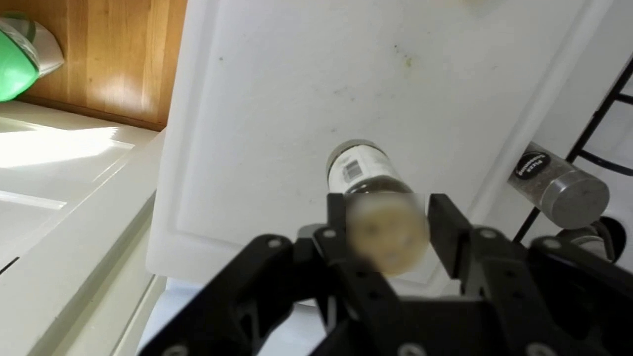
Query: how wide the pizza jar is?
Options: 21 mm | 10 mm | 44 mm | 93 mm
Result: 44 mm
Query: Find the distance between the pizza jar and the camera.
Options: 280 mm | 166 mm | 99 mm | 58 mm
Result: 280 mm
